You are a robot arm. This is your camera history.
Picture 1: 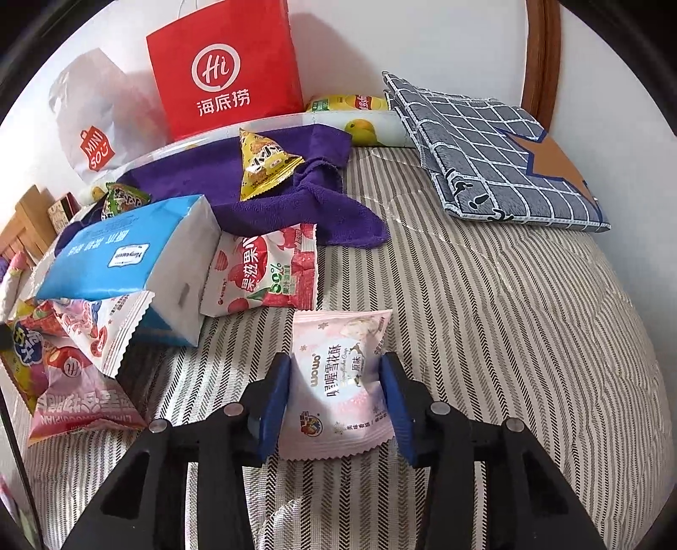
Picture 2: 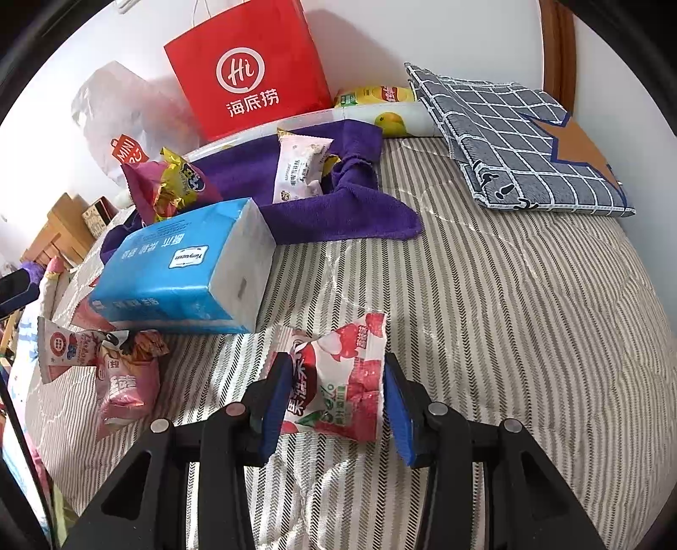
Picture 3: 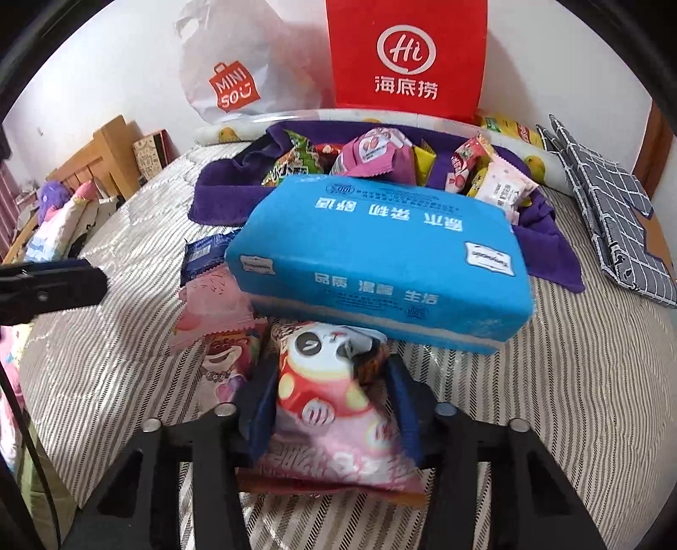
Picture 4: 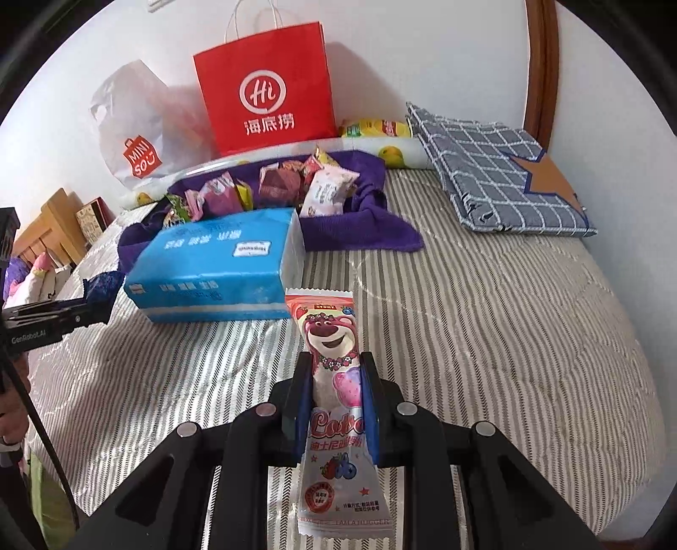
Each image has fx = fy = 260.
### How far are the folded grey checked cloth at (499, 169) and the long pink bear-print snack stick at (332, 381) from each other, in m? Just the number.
0.392

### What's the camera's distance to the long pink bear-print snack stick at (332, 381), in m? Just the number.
0.104

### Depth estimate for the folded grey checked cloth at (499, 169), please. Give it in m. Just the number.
0.304

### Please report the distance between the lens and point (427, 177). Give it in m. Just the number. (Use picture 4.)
0.371

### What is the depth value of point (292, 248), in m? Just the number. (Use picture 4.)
0.200

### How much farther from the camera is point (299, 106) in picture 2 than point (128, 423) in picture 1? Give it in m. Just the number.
0.233

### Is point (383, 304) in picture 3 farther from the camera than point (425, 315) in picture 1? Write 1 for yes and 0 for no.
0

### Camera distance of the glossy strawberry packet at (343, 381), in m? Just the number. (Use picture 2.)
0.101

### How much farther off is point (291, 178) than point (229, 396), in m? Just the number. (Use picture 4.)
0.107

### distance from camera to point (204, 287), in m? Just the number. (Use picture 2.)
0.123

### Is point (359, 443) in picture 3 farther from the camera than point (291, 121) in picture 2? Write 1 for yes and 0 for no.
0

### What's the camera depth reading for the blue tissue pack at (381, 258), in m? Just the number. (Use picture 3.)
0.110

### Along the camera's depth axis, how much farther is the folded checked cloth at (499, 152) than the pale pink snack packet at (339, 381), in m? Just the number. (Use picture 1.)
0.125

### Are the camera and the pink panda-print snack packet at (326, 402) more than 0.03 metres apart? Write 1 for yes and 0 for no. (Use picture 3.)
1

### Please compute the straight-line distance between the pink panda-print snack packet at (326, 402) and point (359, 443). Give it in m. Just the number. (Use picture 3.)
0.018

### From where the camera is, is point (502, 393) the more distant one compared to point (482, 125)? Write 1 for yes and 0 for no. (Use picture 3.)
0

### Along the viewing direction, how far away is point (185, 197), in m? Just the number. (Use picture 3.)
0.281

